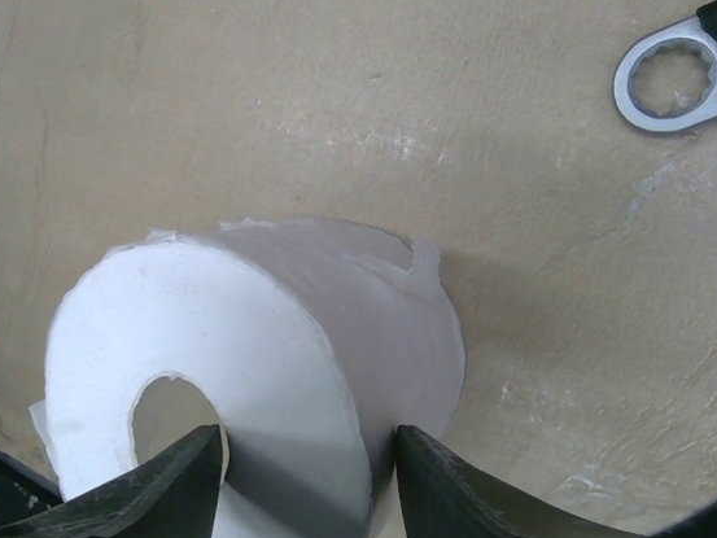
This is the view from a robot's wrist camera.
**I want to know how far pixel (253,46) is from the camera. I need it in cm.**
23.7 cm.

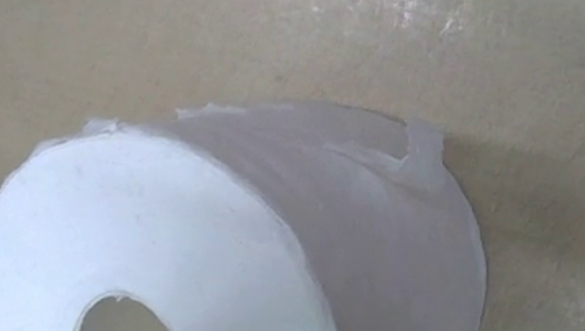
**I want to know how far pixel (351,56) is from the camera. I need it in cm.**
23.3 cm.

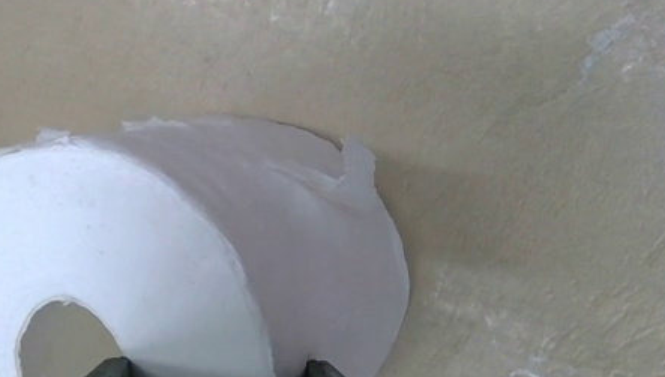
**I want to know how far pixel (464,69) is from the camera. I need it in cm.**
21.3 cm.

